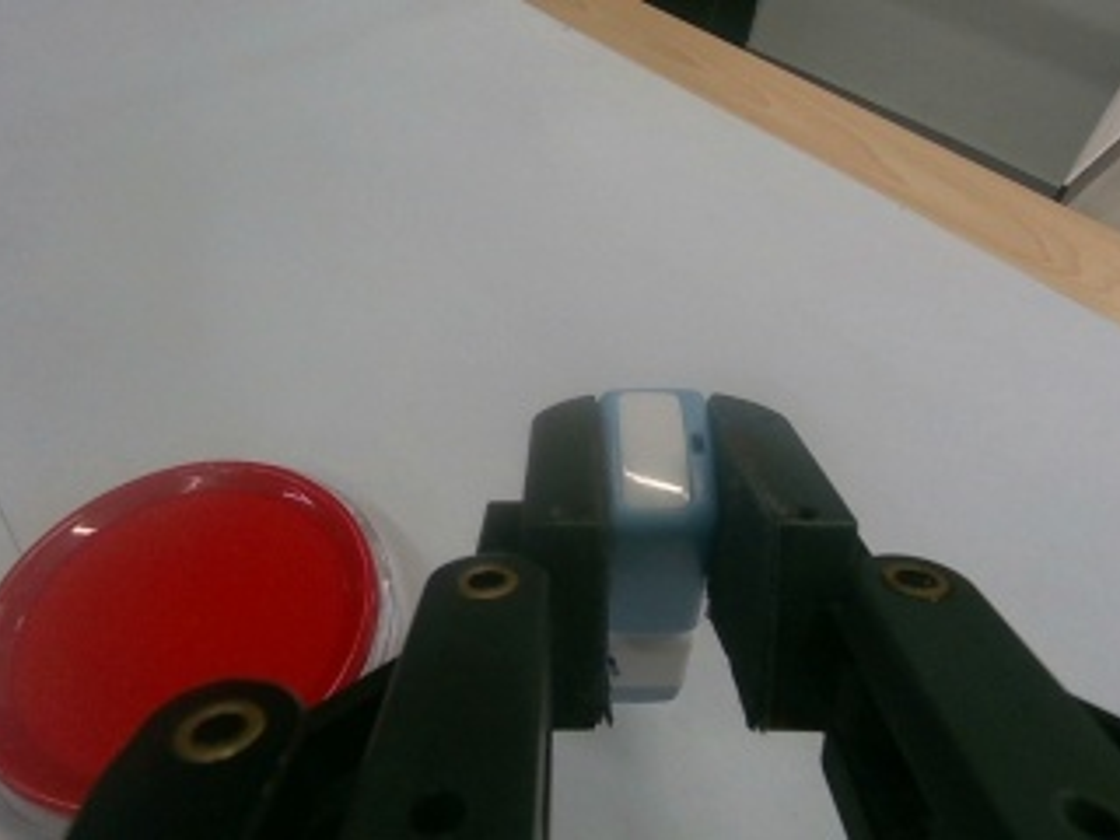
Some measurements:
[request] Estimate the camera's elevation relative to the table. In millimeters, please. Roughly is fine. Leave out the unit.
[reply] 159
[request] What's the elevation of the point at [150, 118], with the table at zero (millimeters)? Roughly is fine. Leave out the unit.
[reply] 0
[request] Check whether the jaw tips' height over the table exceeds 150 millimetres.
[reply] no
